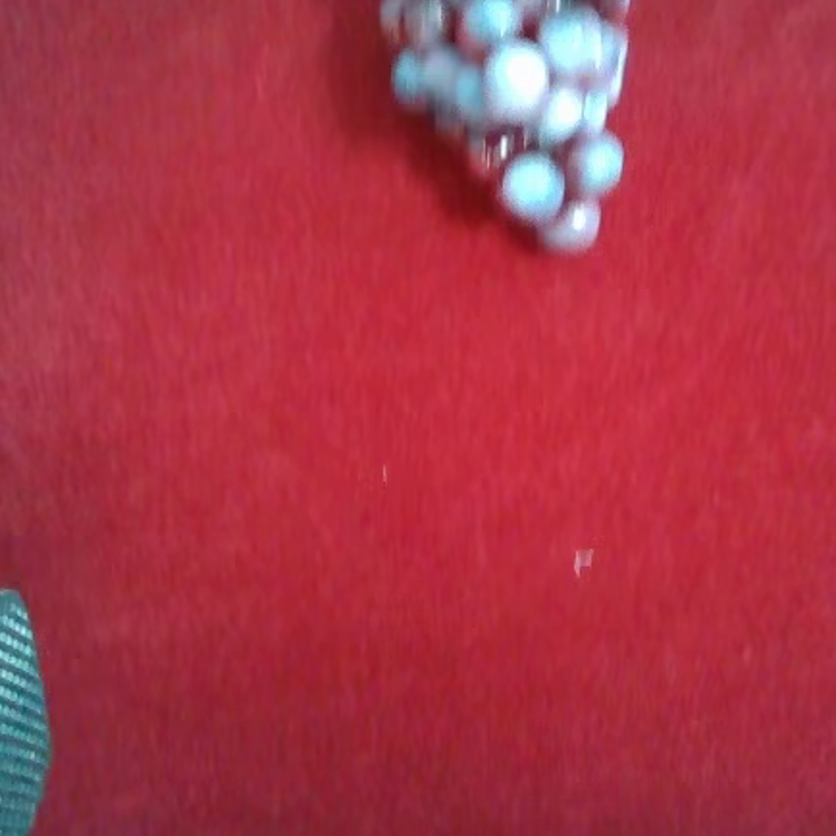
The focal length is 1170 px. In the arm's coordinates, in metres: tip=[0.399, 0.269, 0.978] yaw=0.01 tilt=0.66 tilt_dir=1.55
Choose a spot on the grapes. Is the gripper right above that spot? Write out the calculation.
Grapes: at (521, 64)
Spot straight below the gripper: (490, 675)
Offset right in the picture: about 0.012 m
Offset up in the picture: about 0.153 m
Picture right, in the arm's axes = (cos(yaw), sin(yaw)) = (cos(0.01), sin(0.01)) = (1.000, 0.010)
Picture up, in the arm's axes = (-sin(yaw), cos(yaw)) = (-0.010, 1.000)
Move = offset right * picture right + offset up * picture up = 0.012 * (1.000, 0.010) + 0.153 * (-0.010, 1.000) = (0.010, 0.153) m
Target = tip + move = (0.399, 0.269) + (0.010, 0.153) = (0.409, 0.422) m
Length of the move = sqrt(0.010^2 + 0.153^2) = 0.153 m
Lined up (within 0.02 m)? 0.153 >= 0.02, so no
